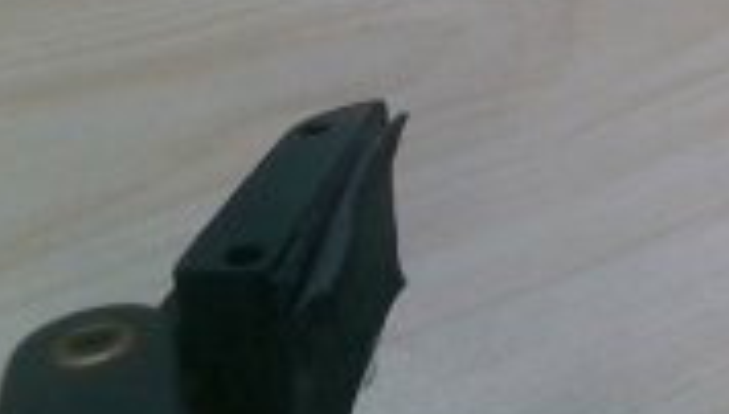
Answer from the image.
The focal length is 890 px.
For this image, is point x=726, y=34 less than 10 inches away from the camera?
Yes
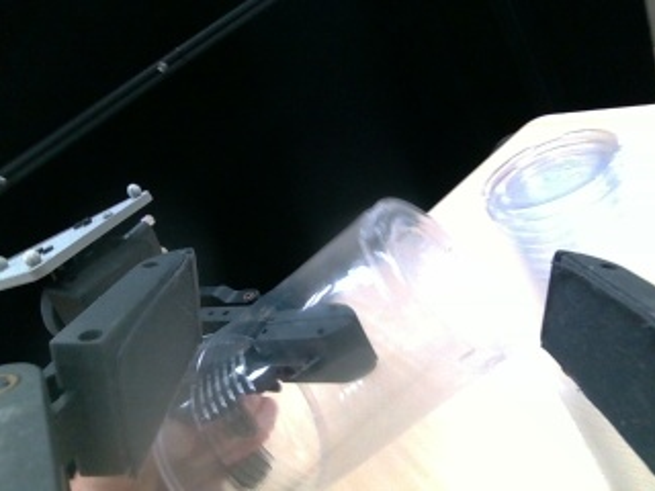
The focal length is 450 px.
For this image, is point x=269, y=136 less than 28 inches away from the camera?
No
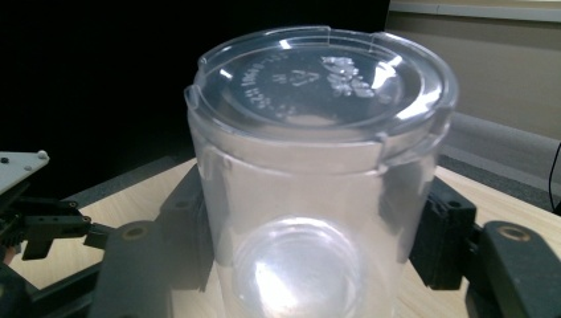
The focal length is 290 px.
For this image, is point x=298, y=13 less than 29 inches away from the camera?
No
